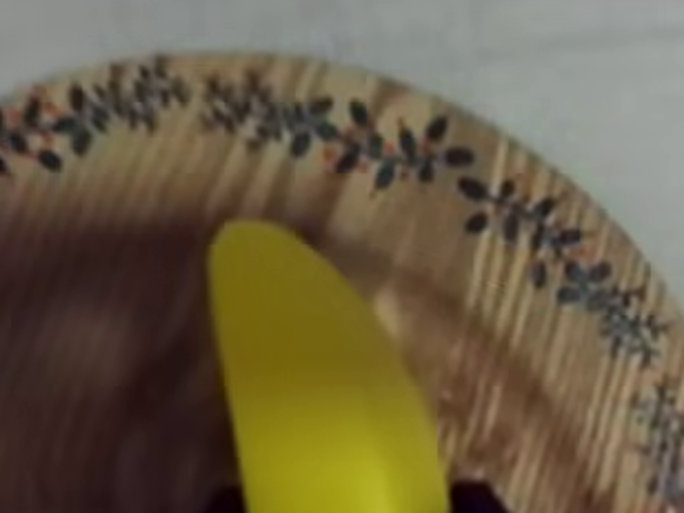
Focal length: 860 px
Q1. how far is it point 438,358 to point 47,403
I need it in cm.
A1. Best guess: 11.7 cm.

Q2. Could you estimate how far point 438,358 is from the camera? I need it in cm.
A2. 25.4 cm.

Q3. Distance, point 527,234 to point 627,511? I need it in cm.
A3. Estimated: 9.3 cm.

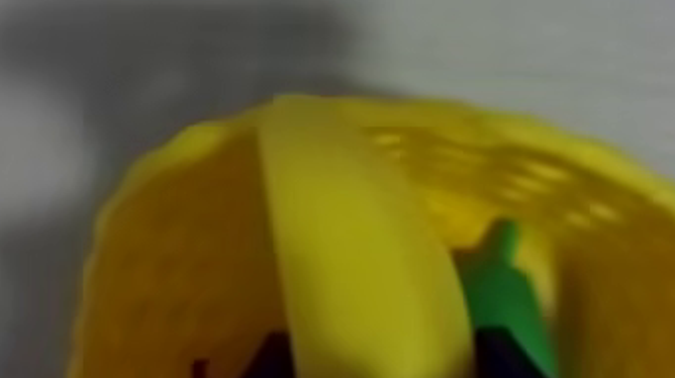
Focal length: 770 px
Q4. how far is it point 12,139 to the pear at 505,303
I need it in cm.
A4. Best guess: 24.1 cm.

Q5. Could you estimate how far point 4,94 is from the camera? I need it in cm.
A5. 35.2 cm.

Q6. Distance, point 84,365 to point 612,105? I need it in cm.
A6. Estimated: 22.7 cm.

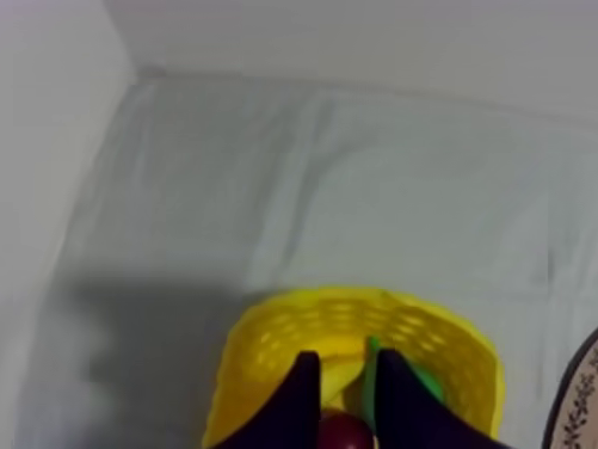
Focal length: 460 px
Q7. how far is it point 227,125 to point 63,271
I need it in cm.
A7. Best guess: 25.3 cm.

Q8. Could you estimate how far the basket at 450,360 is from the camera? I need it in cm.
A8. 34.3 cm.

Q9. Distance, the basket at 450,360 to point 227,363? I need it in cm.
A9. Estimated: 17.4 cm.

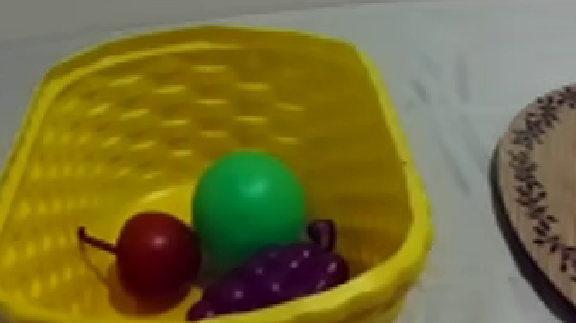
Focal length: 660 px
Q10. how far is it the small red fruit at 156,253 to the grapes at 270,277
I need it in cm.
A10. Best guess: 7.8 cm.

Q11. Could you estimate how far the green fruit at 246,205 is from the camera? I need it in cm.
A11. 35.9 cm.

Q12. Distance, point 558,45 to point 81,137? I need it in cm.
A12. Estimated: 45.9 cm.

